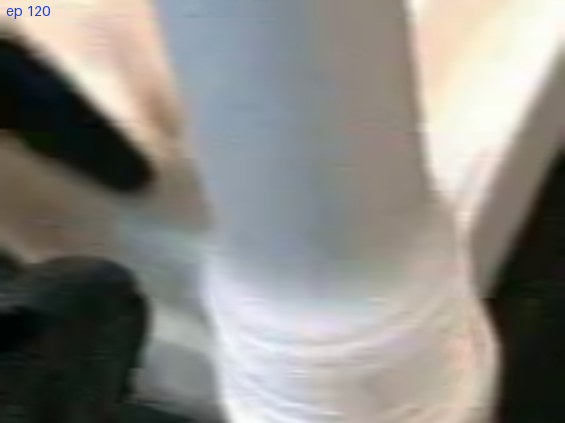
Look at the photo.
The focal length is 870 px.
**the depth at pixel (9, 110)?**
about 0.257 meters

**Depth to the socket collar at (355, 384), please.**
about 0.152 meters

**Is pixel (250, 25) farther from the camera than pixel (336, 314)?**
no

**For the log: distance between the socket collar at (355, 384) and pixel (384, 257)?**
about 0.024 meters

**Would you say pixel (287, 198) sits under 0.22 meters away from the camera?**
yes

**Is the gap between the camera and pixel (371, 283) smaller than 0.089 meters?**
no

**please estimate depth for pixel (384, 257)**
about 0.147 meters

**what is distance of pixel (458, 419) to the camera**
about 0.161 meters

